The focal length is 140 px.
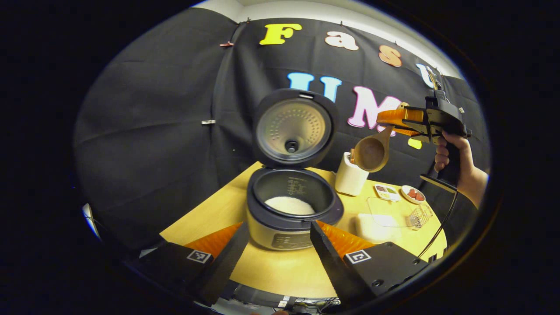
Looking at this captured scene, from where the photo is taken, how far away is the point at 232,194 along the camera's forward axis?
0.500 meters

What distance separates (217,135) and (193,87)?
42.8 cm

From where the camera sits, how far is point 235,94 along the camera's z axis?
83.9 centimetres

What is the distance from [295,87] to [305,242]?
0.873 metres

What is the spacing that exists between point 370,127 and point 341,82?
36.6 centimetres

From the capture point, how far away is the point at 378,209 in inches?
18.70

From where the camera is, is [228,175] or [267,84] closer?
[267,84]

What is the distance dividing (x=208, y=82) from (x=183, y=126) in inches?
15.15

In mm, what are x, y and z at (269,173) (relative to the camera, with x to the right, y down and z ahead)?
(-32, 44, 394)

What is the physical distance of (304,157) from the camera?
42.2 centimetres

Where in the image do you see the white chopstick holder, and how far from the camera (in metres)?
(351, 179), 0.549 metres

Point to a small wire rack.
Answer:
(420,214)

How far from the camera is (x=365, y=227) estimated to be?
0.332 meters

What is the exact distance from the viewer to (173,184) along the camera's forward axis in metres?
0.646

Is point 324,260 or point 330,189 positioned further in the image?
point 330,189

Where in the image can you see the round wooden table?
[280,271]

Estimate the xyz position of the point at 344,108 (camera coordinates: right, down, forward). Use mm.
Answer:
(388, -349, 726)

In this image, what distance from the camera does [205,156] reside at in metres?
0.882

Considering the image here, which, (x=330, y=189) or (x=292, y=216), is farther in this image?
(x=330, y=189)

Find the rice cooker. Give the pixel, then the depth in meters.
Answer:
[284,228], 0.222 meters

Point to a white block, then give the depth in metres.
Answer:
(385,218), 0.374 metres

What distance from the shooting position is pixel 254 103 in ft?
2.724

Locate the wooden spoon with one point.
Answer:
(371,153)
